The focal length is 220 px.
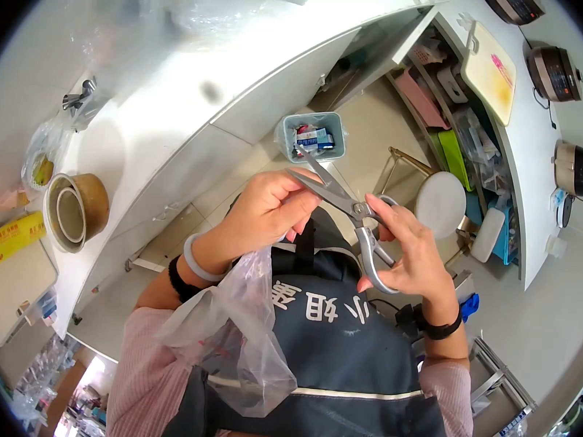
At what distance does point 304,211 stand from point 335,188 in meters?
0.040

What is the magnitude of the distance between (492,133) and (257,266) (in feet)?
3.322

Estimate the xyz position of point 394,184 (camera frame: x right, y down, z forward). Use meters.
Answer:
(0.686, -0.234, 1.374)

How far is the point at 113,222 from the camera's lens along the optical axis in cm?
39.0

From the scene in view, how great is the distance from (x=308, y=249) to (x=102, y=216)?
46.1cm

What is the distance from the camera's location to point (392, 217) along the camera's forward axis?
8.66 inches

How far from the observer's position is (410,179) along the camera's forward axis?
1.375 m

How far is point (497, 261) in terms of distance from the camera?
40.75 inches

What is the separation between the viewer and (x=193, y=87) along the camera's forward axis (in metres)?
0.324

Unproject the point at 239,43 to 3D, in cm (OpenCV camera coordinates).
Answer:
(-9.6, -31.7, 30.8)

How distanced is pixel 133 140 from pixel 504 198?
1399mm

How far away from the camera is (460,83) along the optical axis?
24.90 inches

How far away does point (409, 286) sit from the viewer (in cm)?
22.6

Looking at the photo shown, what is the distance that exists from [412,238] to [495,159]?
1023 mm

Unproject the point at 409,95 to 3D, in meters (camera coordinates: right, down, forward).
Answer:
(0.641, -0.685, 0.970)

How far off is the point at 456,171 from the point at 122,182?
4.968 ft

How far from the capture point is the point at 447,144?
103.7 centimetres

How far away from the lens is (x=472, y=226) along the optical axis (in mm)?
971
